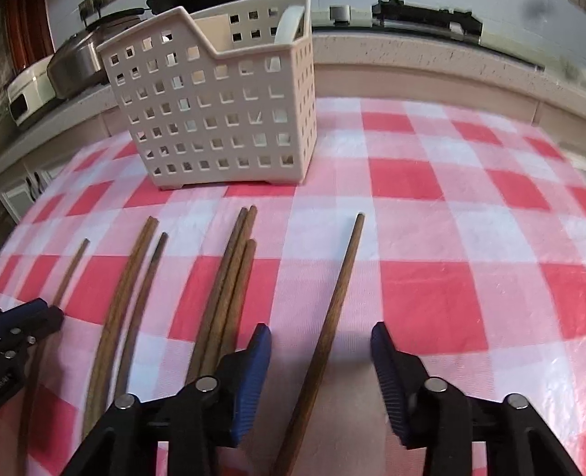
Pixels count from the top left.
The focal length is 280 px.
How far does point (427, 344) lie from the point of view of this shot? (Unit: mm) Answer in JSON. -> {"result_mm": 115}
What is the depth value of point (465, 190)? (Unit: mm) Answer in JSON. -> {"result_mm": 190}
Find the distance between point (326, 64) and the camera. (Unit: mm) Answer in JSON. -> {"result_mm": 308}
Camera distance of point (146, 373)? (Unit: mm) Answer in JSON. -> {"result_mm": 122}
